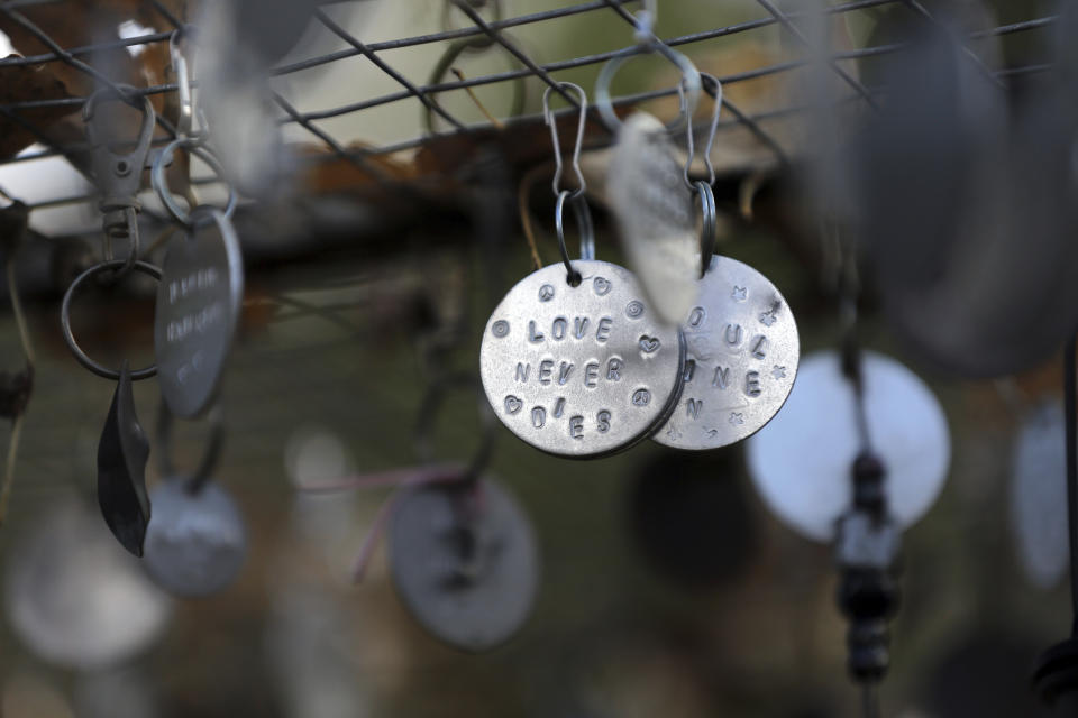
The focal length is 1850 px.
Question: How far off is the metal ring loop at pixel (67, 319) from whoever took this picture (meters)?
Answer: 0.297

Question: How far off is the leaf-shaped metal pendant at pixel (122, 469) from whoever took this picture (meters)?
Answer: 0.285

Question: How far off is the round metal medallion at pixel (197, 314) from whoever took this picture (meters)?
Answer: 0.272

